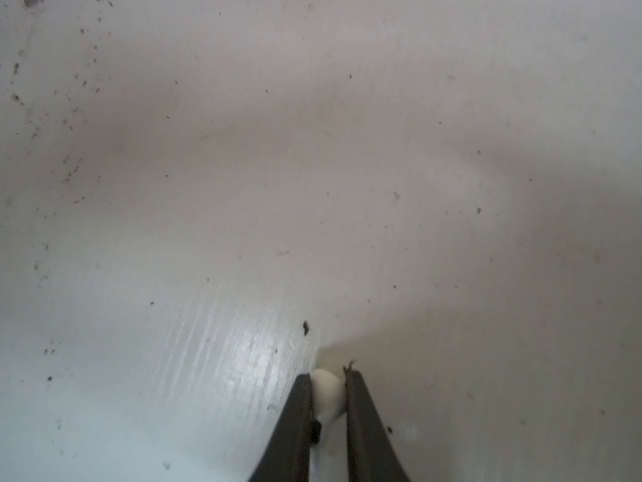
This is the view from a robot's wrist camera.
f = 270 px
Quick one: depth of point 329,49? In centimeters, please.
10.9 cm

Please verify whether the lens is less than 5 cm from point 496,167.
no

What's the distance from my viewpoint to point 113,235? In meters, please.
0.118 m

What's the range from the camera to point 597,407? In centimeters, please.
9.1 cm

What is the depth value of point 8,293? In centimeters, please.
12.3 cm

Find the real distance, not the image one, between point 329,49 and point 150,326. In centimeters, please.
12.9 cm

